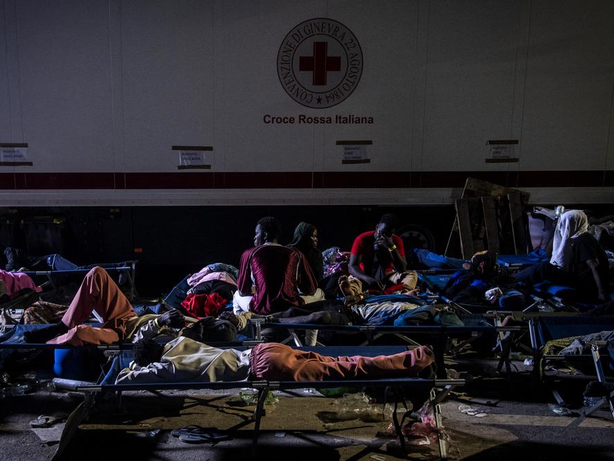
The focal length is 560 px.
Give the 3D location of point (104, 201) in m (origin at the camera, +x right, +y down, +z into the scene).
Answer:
(-2.49, -0.36, 6.85)

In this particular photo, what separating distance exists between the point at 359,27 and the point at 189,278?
354cm

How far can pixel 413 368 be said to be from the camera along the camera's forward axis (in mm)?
3479

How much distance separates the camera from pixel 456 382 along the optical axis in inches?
132

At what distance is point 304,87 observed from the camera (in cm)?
670

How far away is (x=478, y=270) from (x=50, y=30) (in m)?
5.57

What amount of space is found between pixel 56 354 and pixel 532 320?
3.71m

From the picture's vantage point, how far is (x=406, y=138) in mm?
6865

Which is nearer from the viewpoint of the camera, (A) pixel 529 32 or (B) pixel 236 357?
(B) pixel 236 357

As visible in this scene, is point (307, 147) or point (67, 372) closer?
point (67, 372)

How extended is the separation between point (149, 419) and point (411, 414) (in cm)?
181

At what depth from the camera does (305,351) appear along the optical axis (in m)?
3.85

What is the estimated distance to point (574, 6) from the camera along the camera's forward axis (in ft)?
22.1

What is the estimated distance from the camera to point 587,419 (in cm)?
381

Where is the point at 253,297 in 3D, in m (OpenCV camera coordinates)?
(-0.45, 0.57, 4.69)

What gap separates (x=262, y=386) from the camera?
3298 mm

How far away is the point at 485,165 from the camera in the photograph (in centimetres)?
697

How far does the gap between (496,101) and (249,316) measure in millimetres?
4361

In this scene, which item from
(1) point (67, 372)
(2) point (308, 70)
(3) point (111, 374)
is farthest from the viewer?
(2) point (308, 70)

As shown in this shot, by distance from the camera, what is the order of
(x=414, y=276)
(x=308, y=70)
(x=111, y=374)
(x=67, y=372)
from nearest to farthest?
(x=111, y=374), (x=67, y=372), (x=414, y=276), (x=308, y=70)

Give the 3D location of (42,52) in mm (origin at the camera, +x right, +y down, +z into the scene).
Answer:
(-3115, -2097, 6590)

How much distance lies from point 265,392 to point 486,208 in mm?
4462
